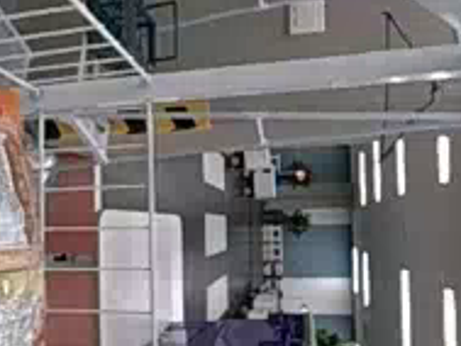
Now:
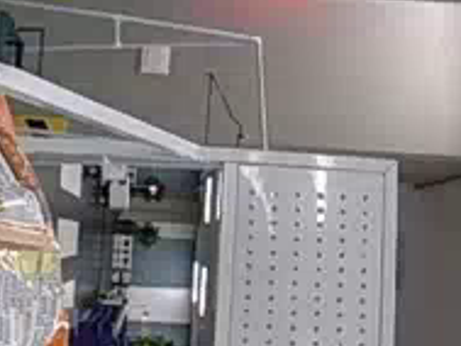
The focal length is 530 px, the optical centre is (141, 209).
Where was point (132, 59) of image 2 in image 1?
[280, 20]
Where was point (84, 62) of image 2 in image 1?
[223, 32]
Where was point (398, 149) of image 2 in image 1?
out of view
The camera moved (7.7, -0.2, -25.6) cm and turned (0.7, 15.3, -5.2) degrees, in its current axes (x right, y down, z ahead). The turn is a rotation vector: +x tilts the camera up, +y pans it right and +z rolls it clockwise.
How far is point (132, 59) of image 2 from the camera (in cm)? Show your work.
In image 1: (280, 20)
Lens distortion: small
With the camera's turn undone = (280, 20) rotated by (-0.7, -15.3, 5.2) degrees = (151, 41)
Parallax in x = 151 - 132 = 19 px
Pixels from centre = 151 - 141 = 10 px
Depth = (focal length * move right - pixels from centre * move ahead) / parallax = (530 * 7.7 - 10 * (-25.6)) / 19 = (4081 - (-256)) / 19 = 4337 / 19 = 228.3 cm
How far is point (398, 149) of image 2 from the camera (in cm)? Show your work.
In image 1: out of view, so can't triangulate
Estimated depth ~ 221.1 cm
